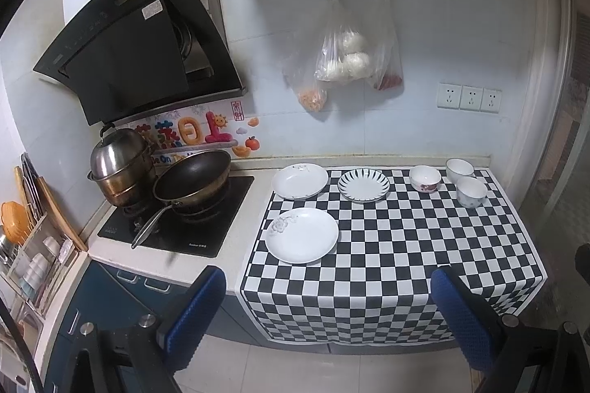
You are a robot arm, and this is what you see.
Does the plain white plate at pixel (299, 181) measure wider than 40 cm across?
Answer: nope
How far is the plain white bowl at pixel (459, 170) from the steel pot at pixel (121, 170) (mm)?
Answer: 1311 mm
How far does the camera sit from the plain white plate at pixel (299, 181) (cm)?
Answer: 96.1 cm
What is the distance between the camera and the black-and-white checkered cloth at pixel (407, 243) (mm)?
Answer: 682 mm
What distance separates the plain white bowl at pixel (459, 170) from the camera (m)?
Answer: 0.838 m
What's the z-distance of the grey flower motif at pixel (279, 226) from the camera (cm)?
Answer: 76.9 cm
